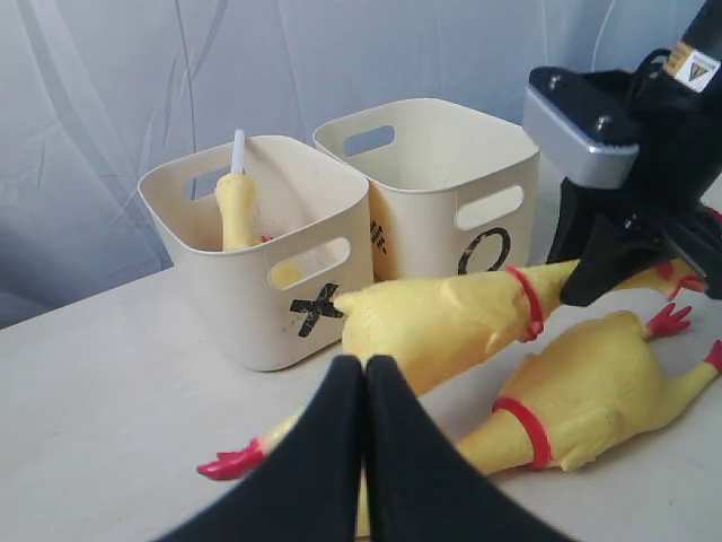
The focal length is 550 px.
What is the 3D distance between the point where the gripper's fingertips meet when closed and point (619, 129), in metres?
0.202

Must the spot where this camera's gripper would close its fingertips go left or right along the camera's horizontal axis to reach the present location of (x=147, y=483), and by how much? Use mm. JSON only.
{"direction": "left", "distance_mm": 168}

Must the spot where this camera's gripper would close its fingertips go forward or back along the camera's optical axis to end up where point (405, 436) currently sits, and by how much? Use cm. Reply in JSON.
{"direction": "back", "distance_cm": 3.7}

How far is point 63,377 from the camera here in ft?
1.826

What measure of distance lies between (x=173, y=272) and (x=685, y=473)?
57.0 centimetres

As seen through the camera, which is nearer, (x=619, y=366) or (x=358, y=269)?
(x=619, y=366)

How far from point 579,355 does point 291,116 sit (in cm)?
59.4

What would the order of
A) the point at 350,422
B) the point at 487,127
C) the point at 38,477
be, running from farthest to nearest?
the point at 487,127 → the point at 38,477 → the point at 350,422

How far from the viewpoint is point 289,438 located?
0.082 m

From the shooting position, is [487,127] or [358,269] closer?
[358,269]

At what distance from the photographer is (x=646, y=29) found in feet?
3.527

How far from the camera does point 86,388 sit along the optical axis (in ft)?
1.766

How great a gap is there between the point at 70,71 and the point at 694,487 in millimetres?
765

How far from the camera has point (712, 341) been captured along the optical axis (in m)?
0.495

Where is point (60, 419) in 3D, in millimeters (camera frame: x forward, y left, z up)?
(509, 271, -158)

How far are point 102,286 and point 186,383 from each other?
406 mm

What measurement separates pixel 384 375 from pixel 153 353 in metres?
0.521

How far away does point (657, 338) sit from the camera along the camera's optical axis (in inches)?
19.91

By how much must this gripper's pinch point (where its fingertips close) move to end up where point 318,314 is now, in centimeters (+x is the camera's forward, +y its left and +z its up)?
(39.4, 4.0, -3.2)

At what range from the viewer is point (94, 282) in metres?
0.849

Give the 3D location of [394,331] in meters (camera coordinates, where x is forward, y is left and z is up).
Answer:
(0.289, -0.018, -0.045)

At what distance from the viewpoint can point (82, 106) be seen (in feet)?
2.358

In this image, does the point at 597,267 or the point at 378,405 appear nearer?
the point at 378,405

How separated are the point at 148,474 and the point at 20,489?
0.342 feet

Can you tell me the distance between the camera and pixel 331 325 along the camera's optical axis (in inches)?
20.86

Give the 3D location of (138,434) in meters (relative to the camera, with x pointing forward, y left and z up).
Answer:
(0.482, 0.191, -0.162)

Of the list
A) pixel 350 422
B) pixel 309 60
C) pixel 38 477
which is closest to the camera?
pixel 350 422
